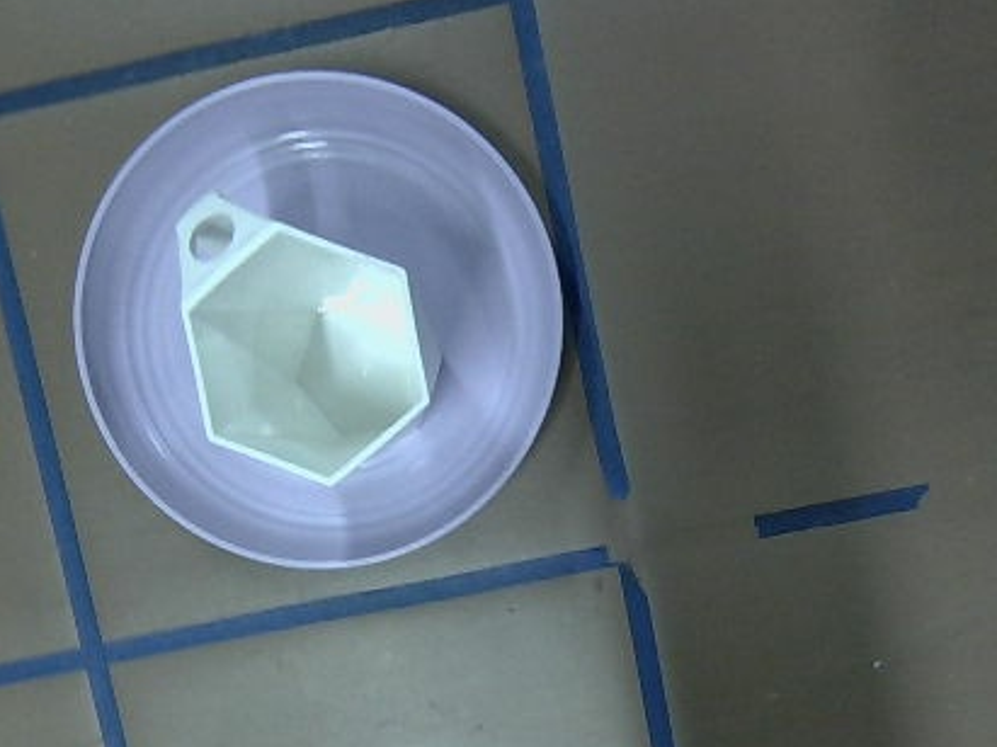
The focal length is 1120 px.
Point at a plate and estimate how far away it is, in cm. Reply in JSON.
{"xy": [355, 161], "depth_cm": 46.0}
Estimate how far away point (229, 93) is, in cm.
44.4
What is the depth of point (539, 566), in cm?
48.5
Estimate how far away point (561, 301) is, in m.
0.446
